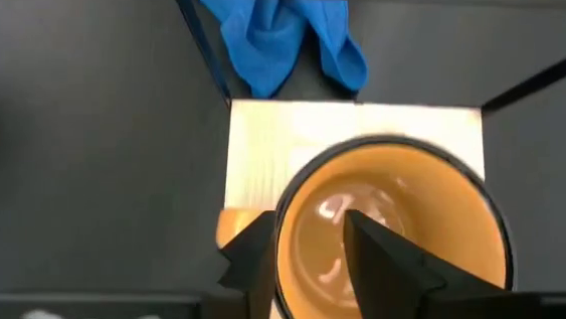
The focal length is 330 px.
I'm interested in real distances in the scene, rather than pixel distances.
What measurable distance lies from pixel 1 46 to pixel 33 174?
0.431ft

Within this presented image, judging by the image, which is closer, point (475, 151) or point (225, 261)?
point (225, 261)

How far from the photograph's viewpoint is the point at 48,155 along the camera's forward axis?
11.33 inches

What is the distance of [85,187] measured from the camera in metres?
0.283

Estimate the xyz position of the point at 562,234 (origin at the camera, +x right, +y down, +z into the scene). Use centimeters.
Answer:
(24.5, 6.6, 28.4)

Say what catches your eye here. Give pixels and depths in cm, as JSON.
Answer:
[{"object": "blue cloth", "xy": [287, 35], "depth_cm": 29.5}, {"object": "orange mug", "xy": [432, 211], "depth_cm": 16.7}]

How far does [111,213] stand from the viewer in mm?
280

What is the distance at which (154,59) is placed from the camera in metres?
0.307

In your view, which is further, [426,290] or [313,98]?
[313,98]

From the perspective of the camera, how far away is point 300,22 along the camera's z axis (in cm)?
29.8

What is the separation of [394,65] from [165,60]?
218 mm

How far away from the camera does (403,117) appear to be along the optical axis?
25.6 cm

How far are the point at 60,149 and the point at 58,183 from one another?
0.031 m

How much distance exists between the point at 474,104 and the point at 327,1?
0.166m

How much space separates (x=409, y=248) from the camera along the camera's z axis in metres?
0.075

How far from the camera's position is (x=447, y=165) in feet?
0.497

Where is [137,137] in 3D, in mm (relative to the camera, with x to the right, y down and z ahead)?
(-133, -20, 293)
